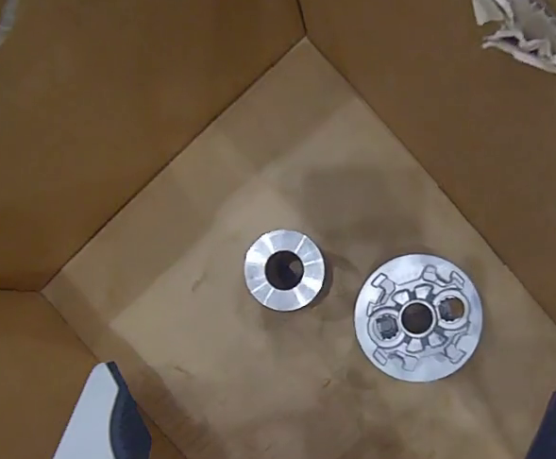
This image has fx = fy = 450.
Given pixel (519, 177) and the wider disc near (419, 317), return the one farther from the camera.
the wider disc near (419, 317)

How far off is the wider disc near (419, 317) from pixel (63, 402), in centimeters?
18.0 cm

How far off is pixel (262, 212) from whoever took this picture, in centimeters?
28.0 cm

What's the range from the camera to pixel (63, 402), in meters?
0.237 m

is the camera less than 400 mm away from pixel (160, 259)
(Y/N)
Y

